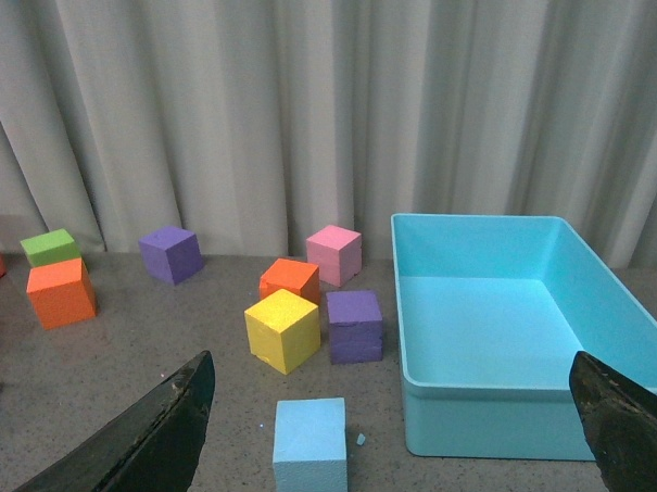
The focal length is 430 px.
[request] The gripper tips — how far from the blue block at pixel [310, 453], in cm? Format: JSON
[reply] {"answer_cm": 26.5}
